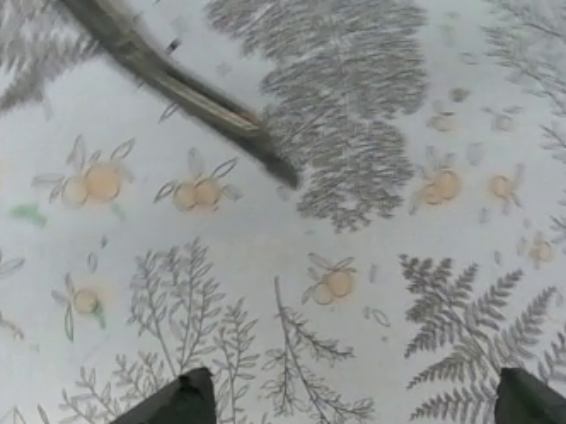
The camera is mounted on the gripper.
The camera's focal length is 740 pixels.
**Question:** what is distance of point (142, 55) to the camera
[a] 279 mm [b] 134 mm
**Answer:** a

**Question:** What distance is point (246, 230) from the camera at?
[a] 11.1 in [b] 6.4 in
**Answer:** a

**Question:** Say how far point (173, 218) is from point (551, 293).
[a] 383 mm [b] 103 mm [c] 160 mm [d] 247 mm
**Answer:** c

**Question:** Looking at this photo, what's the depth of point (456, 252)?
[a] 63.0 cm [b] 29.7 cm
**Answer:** b

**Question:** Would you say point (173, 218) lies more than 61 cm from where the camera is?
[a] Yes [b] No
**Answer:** b

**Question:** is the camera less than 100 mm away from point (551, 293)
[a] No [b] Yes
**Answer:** a

